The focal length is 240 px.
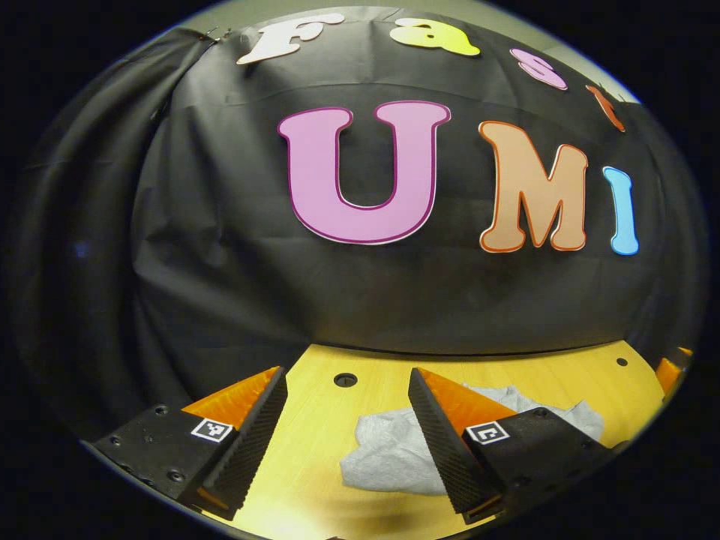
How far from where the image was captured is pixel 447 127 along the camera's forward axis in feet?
1.062

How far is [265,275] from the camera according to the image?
45.6 cm

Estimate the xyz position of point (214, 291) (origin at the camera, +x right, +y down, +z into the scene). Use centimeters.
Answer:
(-33.1, 5.4, 47.4)

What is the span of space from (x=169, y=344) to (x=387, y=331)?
0.582m

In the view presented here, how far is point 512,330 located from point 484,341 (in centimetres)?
7.4

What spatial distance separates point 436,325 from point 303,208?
369 mm

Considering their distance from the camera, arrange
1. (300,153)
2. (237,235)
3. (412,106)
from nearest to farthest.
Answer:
(412,106)
(300,153)
(237,235)

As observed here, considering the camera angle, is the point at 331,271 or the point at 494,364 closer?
the point at 331,271

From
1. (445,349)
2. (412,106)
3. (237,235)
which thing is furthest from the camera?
(445,349)

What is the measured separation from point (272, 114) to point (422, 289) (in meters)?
0.476

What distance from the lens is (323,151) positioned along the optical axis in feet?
1.171

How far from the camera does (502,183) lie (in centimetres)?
34.7

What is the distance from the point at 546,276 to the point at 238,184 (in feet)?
2.182

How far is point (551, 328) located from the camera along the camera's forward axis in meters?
0.437

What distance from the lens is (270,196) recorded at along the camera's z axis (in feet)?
1.297

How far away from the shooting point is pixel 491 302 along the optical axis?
0.439 m

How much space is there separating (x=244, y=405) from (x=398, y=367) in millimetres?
536

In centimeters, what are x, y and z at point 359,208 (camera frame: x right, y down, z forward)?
(0.0, -11.6, 38.5)

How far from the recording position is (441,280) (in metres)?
0.429

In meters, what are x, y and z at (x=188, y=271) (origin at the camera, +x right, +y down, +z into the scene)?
(-0.390, 0.003, 0.447)

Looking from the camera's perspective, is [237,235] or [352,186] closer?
[352,186]

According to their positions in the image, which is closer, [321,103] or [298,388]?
[321,103]

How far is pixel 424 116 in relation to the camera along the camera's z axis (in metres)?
0.304
